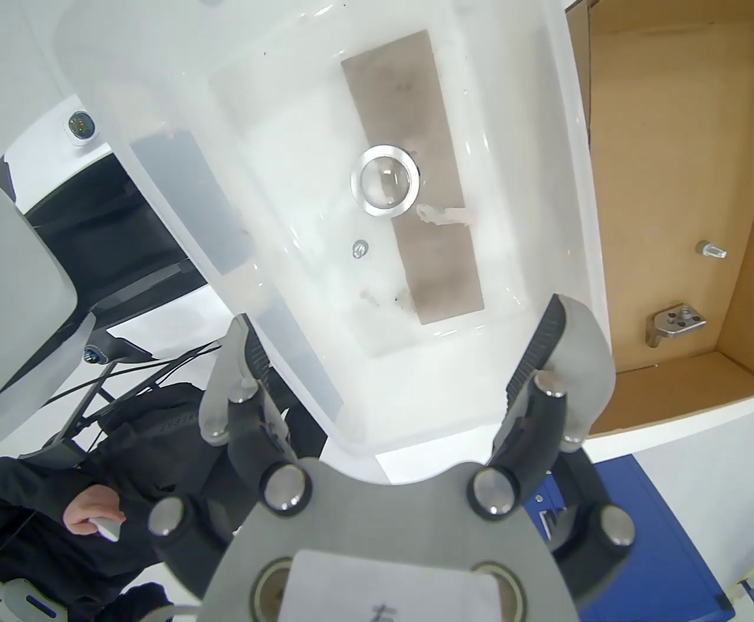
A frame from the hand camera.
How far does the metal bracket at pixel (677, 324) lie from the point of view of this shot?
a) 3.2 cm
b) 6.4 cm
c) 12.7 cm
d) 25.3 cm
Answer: d
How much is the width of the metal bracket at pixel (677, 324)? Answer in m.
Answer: 0.028 m
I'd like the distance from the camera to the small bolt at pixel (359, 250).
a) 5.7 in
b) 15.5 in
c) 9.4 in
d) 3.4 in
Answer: c
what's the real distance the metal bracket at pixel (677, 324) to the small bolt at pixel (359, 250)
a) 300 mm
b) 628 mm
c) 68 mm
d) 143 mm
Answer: a
